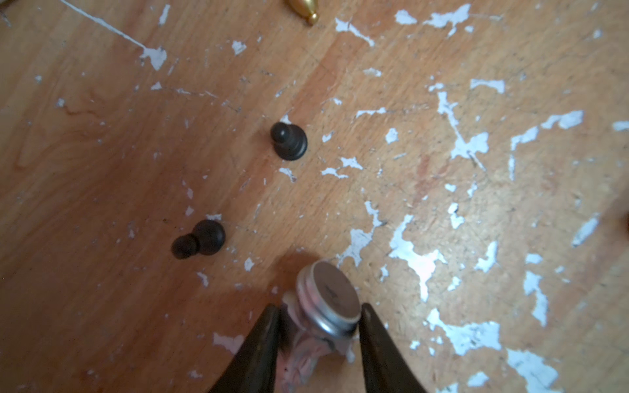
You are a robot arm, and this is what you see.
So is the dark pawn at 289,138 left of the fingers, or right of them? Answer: left
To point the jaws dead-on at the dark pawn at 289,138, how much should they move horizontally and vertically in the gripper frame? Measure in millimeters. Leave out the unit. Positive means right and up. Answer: [-11, 67]
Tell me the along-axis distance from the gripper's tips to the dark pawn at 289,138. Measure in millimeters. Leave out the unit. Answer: 21
